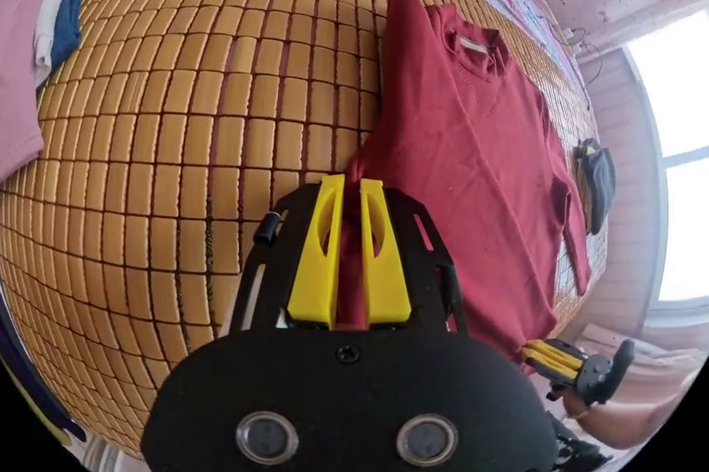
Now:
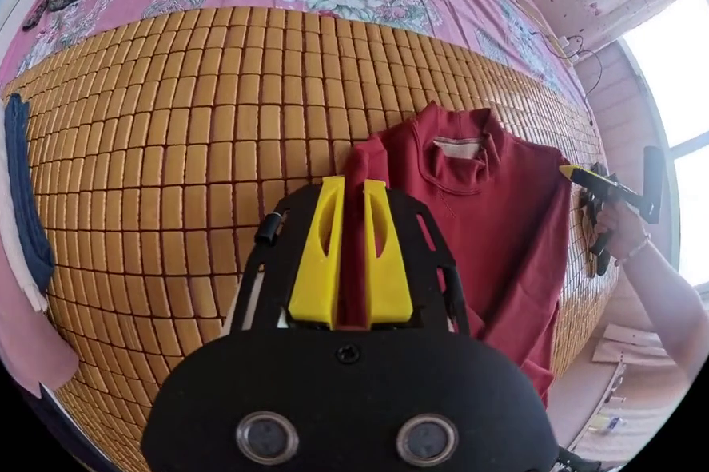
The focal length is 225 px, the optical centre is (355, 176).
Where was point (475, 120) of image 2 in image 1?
[486, 35]
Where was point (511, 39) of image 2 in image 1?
[518, 10]
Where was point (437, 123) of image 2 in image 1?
[455, 20]
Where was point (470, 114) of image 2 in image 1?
[481, 30]
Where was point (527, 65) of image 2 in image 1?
[531, 31]
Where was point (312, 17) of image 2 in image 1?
out of view
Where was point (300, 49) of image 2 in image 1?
out of view
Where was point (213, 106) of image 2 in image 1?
out of view
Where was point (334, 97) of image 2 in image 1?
out of view
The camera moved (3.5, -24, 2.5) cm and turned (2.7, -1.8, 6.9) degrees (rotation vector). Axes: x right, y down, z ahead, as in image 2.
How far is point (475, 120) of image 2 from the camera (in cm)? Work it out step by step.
In image 1: (486, 35)
Lens distortion: too large to triangulate
Depth by eye ≈ 38.4 cm
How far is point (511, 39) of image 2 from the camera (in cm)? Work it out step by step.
In image 1: (518, 10)
Lens distortion: too large to triangulate
Depth by eye ≈ 63.8 cm
